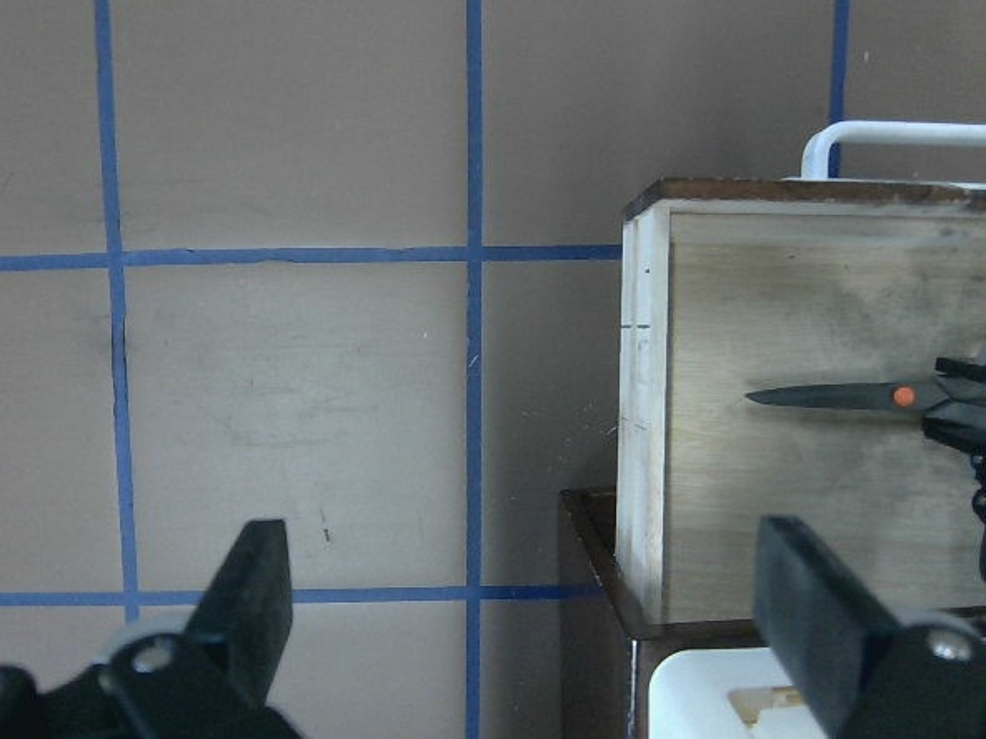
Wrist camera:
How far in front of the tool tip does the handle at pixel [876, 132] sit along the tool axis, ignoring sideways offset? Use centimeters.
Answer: 24.5cm
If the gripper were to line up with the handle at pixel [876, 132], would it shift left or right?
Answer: right
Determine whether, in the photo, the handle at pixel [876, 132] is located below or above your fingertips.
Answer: above
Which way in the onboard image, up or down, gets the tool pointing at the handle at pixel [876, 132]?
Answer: up
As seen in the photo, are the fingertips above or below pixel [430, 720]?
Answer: above
